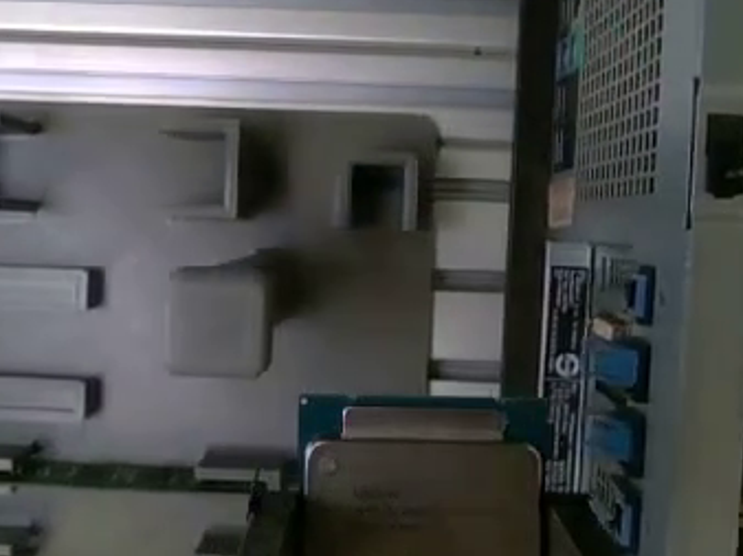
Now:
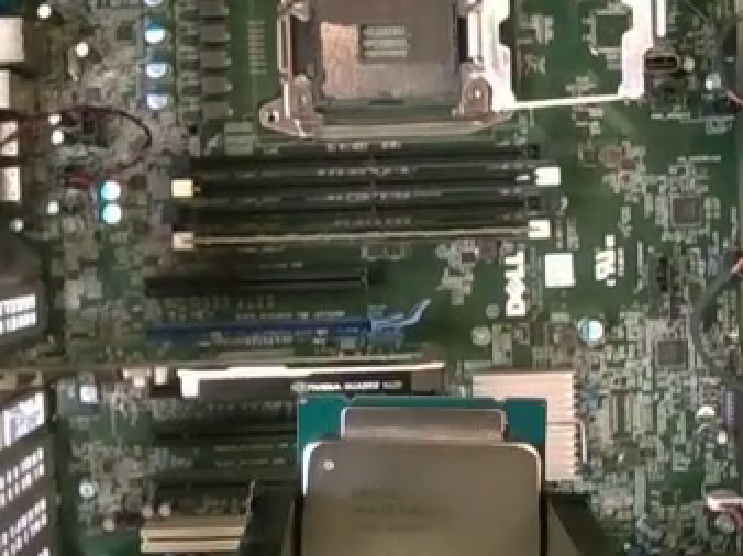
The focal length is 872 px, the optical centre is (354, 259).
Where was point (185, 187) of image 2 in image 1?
out of view
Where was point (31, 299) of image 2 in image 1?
hidden
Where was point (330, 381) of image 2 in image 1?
out of view
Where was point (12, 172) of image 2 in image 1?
hidden
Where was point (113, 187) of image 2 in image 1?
hidden
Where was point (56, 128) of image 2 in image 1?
hidden
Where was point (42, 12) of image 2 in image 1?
out of view
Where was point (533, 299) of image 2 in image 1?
out of view
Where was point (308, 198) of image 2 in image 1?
out of view
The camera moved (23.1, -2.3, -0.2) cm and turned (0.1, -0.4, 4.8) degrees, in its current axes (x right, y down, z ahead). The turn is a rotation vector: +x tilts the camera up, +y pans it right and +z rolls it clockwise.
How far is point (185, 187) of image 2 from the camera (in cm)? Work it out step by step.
Match in image 1: out of view, so can't triangulate
Estimated depth ~ 33.5 cm
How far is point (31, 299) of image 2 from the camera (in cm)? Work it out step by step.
Match in image 1: hidden, so can't triangulate
Estimated depth ~ 34.1 cm
